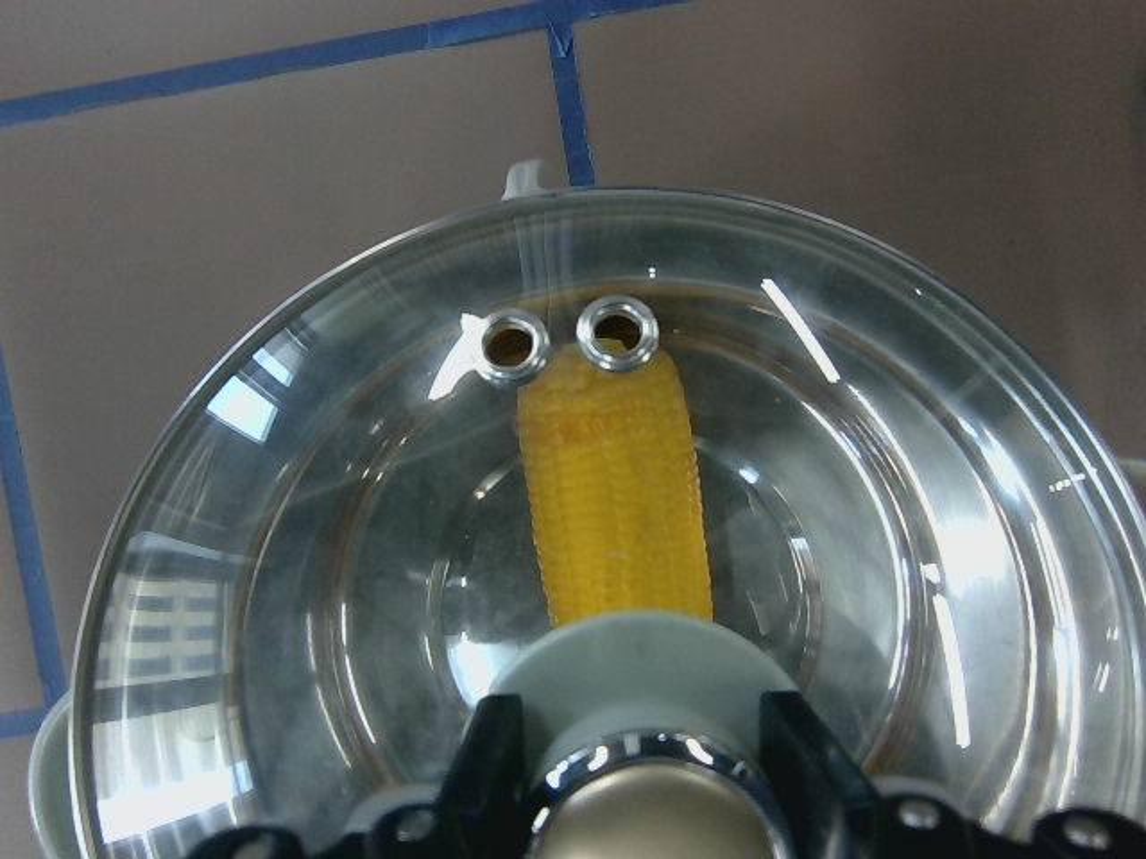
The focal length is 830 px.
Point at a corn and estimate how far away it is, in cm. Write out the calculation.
Pixel: (606, 437)
Opposite edges: (529, 495), (696, 475)
Size in the image = √((696 − 529)² + (495 − 475)²) = 168 px
Actual size ≈ 4.8 cm
Depth = focal length × actual size ÷ size in the image = 830 × 4.8 ÷ 168 = 23.7 cm
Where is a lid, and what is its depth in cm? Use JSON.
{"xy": [316, 589], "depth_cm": 23.8}
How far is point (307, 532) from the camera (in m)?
0.228
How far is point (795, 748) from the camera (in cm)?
13.1
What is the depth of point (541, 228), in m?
0.201
